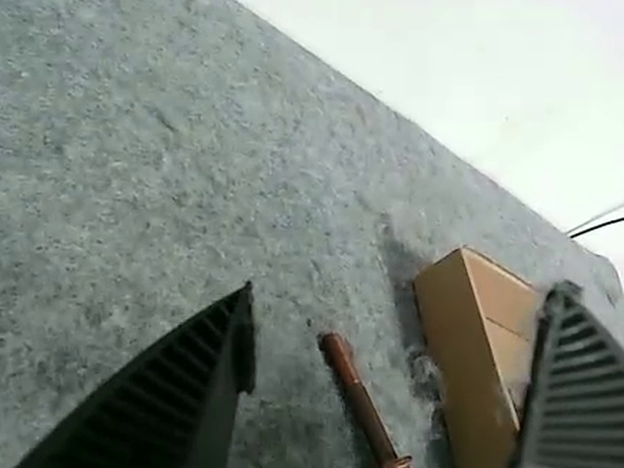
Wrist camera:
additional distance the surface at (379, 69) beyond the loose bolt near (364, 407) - 22 cm.
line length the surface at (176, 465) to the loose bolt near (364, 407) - 22 cm.
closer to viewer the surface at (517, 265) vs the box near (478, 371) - The box near (478, 371).
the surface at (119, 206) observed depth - 26 cm.
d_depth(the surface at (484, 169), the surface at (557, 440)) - 54 cm.
